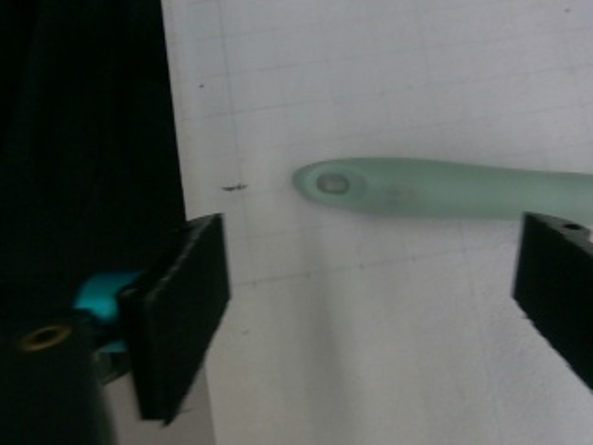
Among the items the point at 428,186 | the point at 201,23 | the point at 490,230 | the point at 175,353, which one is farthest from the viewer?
the point at 201,23

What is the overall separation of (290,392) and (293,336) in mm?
24

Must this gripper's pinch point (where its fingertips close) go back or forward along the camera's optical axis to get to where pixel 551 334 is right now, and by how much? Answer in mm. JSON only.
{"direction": "back", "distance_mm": 26}

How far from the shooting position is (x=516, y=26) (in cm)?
19.0

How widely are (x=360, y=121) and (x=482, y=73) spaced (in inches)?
2.56

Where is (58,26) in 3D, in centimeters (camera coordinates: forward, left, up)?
(31.7, 17.9, 14.8)

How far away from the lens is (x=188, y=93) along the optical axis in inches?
7.64

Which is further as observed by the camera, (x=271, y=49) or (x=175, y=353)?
(x=271, y=49)

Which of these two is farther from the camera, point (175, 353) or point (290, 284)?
point (290, 284)

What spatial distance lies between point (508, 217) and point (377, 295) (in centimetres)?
6.5

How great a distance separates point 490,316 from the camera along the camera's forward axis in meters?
0.17

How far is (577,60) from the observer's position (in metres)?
0.19

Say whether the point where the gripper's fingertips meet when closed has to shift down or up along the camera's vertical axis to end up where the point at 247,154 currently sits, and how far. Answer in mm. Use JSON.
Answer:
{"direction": "up", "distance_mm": 38}

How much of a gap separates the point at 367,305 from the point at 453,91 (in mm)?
109

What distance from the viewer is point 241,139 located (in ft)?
0.62

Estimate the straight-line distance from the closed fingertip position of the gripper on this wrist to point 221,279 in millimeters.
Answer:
38

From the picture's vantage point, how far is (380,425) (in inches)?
6.71

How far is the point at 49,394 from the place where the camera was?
52mm

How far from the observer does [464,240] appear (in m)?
0.18

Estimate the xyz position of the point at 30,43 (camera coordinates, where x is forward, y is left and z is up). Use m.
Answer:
(0.314, 0.196, 0.133)

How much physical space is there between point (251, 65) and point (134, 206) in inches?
6.71

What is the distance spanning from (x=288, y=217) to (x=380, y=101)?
0.233 feet

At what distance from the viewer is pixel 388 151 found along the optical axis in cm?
18.6

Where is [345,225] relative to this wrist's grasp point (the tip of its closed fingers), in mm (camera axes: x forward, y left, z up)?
(71, -4, 5)

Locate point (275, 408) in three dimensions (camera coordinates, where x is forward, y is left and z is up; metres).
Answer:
(0.174, 0.009, -0.080)

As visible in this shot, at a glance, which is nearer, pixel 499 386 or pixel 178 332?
pixel 178 332

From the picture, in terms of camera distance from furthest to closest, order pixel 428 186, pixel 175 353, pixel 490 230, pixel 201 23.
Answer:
1. pixel 201 23
2. pixel 490 230
3. pixel 428 186
4. pixel 175 353
